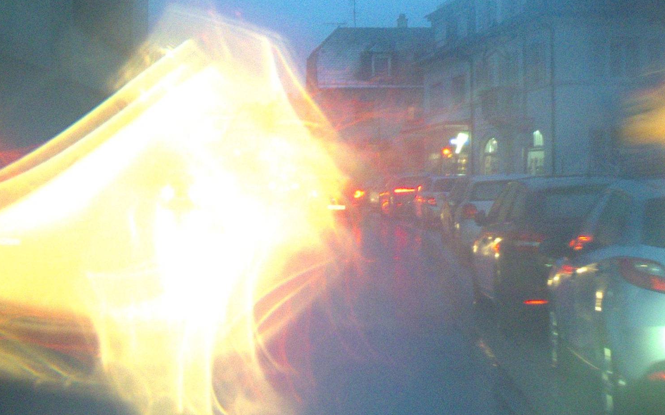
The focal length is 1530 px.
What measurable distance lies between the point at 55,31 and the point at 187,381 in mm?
22459

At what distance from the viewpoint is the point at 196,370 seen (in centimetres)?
1210

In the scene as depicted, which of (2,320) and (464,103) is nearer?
(2,320)

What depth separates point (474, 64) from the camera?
71.4 meters

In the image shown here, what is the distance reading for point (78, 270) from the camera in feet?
90.7

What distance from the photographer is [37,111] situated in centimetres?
3356

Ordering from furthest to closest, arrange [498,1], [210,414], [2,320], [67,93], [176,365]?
[498,1], [67,93], [2,320], [176,365], [210,414]

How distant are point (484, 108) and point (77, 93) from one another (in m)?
35.6

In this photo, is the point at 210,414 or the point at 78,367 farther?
the point at 78,367

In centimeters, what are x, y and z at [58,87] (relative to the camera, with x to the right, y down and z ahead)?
(-649, -283, 3626)

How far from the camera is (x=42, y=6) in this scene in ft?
103

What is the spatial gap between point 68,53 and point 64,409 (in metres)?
27.1

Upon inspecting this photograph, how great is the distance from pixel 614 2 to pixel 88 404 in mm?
49287

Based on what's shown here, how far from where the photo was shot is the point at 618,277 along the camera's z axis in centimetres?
856

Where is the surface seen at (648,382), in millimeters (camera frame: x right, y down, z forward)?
(1750, 967, 8483)

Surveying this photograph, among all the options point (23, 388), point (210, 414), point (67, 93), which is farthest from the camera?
point (67, 93)

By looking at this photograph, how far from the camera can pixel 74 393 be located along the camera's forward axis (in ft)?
35.2

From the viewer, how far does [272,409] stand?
9.85 metres

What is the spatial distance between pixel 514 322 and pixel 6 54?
678 inches

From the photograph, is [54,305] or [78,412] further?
[54,305]

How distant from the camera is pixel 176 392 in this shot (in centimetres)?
1091

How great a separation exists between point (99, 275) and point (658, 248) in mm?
20210

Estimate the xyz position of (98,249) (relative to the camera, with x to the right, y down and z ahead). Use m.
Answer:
(-4.22, 0.76, 27.62)
